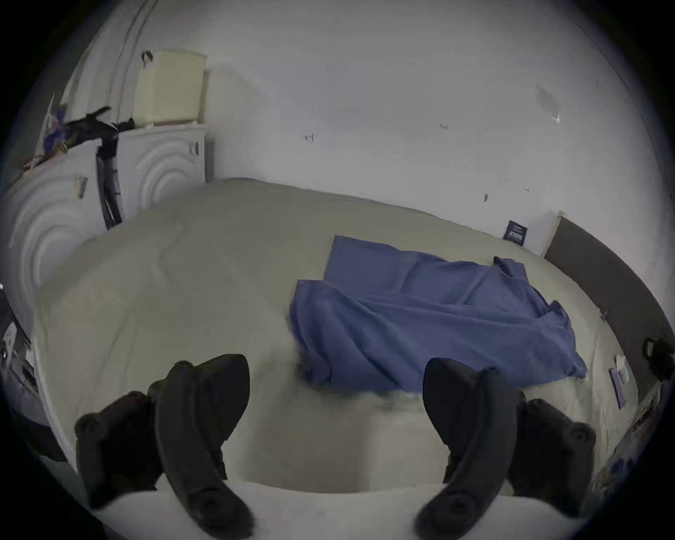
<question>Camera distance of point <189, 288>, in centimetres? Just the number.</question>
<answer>24.5</answer>
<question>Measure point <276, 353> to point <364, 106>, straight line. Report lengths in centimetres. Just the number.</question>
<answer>104.0</answer>
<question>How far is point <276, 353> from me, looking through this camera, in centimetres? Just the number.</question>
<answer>19.4</answer>
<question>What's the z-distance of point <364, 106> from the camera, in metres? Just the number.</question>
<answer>0.733</answer>
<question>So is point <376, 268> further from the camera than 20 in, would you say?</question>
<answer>no</answer>
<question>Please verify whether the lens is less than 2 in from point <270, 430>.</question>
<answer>no</answer>
